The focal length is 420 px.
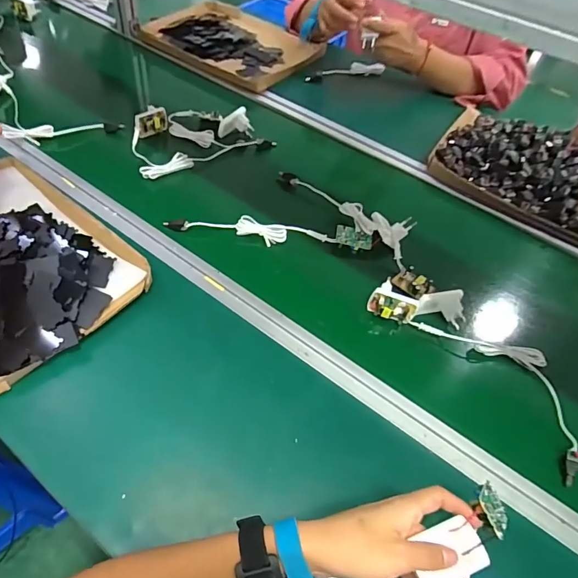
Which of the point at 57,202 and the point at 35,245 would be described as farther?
the point at 57,202

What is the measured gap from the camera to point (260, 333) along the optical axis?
0.540m

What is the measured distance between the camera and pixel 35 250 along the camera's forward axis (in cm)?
53.1

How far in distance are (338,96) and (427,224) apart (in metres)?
0.388

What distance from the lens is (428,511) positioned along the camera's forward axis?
1.080ft

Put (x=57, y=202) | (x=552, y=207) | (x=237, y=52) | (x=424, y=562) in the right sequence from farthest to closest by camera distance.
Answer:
(x=237, y=52) → (x=552, y=207) → (x=57, y=202) → (x=424, y=562)

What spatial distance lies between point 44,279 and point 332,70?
2.785ft

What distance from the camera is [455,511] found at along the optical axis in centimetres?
34.6

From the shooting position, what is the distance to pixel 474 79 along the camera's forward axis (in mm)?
1012

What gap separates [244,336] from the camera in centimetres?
53.8

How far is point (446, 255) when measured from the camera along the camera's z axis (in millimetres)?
822

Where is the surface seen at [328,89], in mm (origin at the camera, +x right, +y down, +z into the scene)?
(82, -445, 1037)

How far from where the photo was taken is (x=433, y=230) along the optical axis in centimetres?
83.5

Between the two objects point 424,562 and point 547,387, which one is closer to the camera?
point 424,562

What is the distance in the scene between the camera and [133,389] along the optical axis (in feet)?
1.539

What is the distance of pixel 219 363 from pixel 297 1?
1028 millimetres

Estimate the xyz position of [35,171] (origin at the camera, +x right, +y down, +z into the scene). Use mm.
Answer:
(-419, -190, 673)

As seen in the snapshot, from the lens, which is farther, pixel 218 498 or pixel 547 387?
pixel 547 387

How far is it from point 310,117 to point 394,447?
0.706 meters

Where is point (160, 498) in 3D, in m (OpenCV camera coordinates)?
(-0.133, 0.218, 0.396)

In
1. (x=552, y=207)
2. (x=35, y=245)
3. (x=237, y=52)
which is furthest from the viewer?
(x=237, y=52)

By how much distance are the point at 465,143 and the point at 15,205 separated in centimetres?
78.8

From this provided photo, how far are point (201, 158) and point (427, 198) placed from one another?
423 mm
